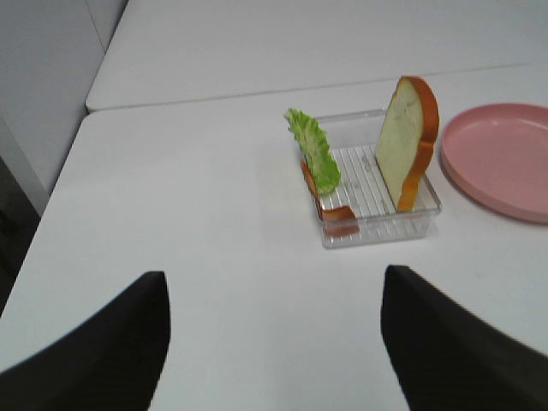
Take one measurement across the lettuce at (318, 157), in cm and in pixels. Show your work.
Actual span ≈ 11.2 cm
Endpoints: (297, 111), (333, 188)
Span in the image = sqrt((333 - 297)^2 + (188 - 111)^2) = 85 px
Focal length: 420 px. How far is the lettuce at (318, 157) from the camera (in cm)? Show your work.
Depth = focal length * actual span / span in the image = 420 * 11.2 / 85 = 55.3 cm
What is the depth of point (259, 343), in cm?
40.8
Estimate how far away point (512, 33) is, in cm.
81.5
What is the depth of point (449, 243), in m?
0.478
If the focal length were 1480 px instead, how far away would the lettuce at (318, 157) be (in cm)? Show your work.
Depth = focal length * actual span / span in the image = 1480 * 11.2 / 85 = 195.0 cm
